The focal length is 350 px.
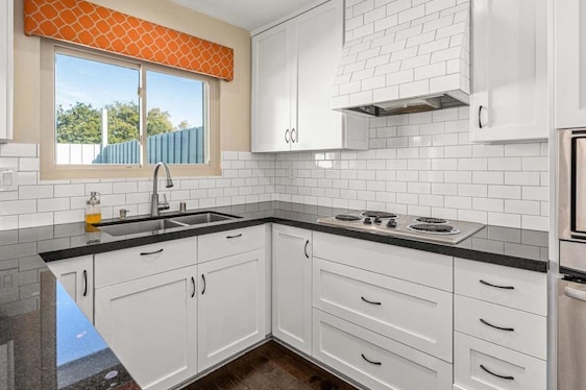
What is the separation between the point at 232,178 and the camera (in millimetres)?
3010

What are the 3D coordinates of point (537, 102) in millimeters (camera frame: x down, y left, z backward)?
(-420, -1112, -1632)

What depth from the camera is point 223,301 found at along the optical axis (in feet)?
7.21

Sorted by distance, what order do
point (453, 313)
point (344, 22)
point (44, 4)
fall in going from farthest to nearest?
point (344, 22) > point (44, 4) > point (453, 313)

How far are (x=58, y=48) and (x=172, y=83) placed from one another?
774mm

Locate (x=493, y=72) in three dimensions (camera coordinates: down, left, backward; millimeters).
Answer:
(-601, -983, -1753)

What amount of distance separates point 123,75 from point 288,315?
6.65 feet

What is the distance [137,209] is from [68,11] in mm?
1246

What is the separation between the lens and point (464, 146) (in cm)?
214

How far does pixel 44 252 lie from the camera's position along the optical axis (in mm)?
1426

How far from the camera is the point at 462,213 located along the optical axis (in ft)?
7.15

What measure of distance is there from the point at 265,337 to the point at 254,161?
4.94 feet

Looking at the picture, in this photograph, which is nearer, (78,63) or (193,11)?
(78,63)

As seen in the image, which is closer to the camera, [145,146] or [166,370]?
[166,370]

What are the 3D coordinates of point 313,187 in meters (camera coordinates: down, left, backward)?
(-0.07, -0.17, -2.99)

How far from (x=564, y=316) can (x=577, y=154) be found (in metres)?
0.59

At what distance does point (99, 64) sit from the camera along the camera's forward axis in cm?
230

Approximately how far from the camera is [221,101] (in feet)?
9.62

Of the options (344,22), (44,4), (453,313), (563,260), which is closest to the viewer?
(563,260)

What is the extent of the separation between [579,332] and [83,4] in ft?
9.50

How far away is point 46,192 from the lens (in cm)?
201

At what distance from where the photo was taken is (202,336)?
2087mm

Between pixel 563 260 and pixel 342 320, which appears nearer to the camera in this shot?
pixel 563 260
